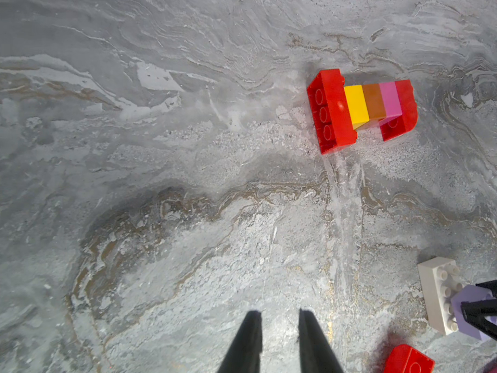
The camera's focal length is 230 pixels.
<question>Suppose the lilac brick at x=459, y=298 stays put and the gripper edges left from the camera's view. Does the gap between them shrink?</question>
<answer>No</answer>
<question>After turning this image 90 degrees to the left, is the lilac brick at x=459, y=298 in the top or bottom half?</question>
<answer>Top</answer>
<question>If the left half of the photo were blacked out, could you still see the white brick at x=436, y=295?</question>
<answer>Yes</answer>
